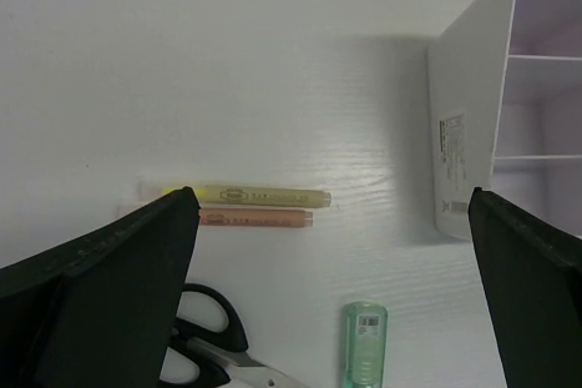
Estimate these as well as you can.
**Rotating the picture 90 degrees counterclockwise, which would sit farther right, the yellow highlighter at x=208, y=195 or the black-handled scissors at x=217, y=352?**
The black-handled scissors

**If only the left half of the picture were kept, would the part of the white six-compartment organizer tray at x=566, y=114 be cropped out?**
Yes

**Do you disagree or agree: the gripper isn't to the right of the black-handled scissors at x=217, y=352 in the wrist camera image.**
Disagree

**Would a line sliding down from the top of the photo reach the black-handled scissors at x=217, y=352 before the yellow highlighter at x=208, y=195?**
No

